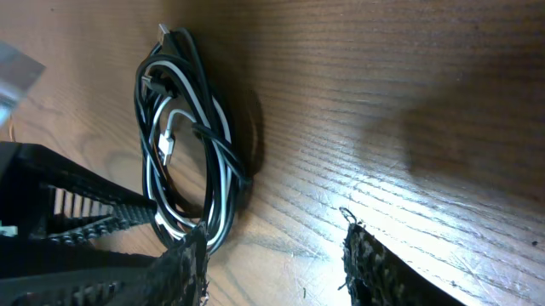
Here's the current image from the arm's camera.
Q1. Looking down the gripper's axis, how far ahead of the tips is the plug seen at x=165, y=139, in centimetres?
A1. The plug seen at x=165, y=139: 13.7 centimetres.

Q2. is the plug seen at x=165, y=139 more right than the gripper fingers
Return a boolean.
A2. false

